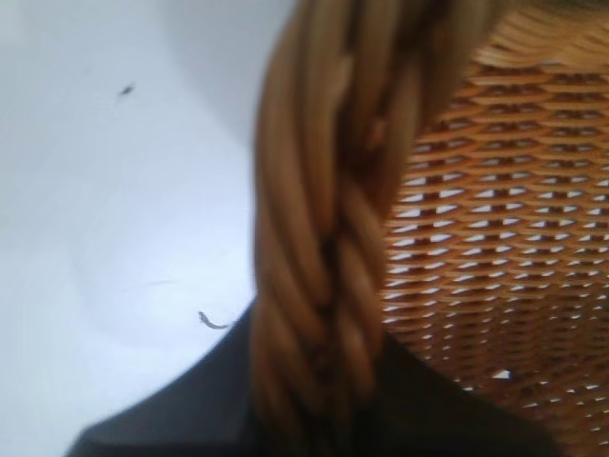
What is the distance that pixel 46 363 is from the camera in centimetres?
25.2

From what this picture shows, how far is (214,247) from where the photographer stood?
0.800ft

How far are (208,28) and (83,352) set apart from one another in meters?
0.174

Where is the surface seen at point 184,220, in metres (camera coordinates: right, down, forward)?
(-0.060, 0.002, 0.234)

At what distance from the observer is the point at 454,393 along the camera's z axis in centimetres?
7.0

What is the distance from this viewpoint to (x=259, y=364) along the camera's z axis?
0.080 m

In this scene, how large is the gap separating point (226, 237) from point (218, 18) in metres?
0.101

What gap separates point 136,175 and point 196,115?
0.038 metres

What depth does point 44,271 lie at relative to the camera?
0.229m

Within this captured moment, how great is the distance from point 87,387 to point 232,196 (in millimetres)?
135

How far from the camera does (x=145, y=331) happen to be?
0.846ft

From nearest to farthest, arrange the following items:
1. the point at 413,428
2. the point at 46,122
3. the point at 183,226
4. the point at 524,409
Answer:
the point at 413,428 < the point at 524,409 < the point at 46,122 < the point at 183,226

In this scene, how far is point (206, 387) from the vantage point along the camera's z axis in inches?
2.84

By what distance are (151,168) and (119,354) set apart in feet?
0.354

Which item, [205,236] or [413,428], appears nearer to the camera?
[413,428]

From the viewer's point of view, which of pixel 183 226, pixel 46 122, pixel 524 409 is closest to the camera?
pixel 524 409

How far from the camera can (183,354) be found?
0.270 m

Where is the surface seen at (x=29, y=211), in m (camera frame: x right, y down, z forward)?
(-0.122, -0.001, 0.215)

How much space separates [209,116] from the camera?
21.4 cm

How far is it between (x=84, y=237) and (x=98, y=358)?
0.073 metres

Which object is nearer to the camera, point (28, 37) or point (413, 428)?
point (413, 428)

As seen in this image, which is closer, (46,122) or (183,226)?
(46,122)

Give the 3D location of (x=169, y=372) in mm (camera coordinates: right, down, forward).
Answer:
(-78, 88, 274)
